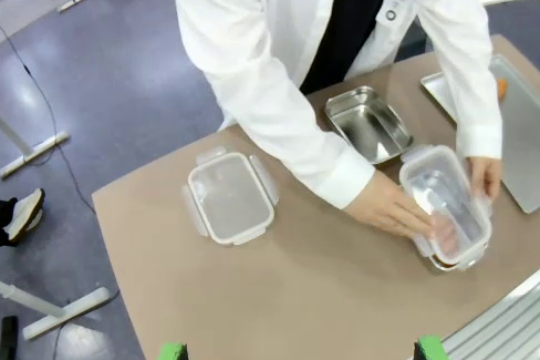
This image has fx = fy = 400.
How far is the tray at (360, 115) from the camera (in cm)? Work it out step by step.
Physical size ~ 17.9 cm
Edge pixels: (339, 95), (398, 154)
Size in pixels = sqrt((398 - 339)**2 + (154 - 95)**2) = 83 px
Depth = focal length * physical size / size in pixels = 400 * 17.9 / 83 = 86.3 cm
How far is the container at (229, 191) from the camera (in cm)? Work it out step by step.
Physical size ~ 17.6 cm
Edge pixels: (189, 213), (270, 178)
Size in pixels = sqrt((270 - 189)**2 + (213 - 178)**2) = 88 px
Depth = focal length * physical size / size in pixels = 400 * 17.6 / 88 = 80.0 cm
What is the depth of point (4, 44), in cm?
235.9
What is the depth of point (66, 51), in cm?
223.9
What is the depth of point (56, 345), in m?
1.53
